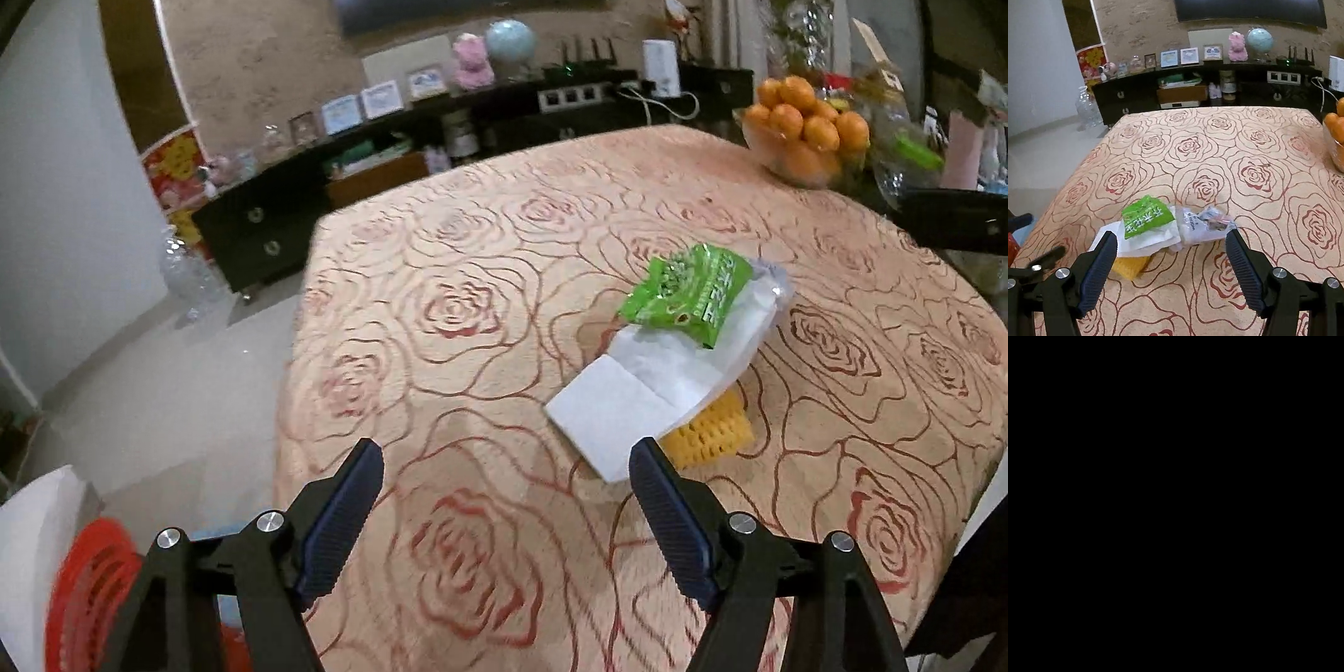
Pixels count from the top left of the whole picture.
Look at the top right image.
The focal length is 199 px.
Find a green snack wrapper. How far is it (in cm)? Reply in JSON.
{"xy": [1146, 216], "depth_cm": 22.0}
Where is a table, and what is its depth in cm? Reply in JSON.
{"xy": [1238, 154], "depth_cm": 38.4}
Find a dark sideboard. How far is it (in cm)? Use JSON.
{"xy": [1248, 75], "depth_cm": 111.8}
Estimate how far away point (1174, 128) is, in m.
0.519
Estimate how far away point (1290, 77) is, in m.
0.977
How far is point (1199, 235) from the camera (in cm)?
21.2
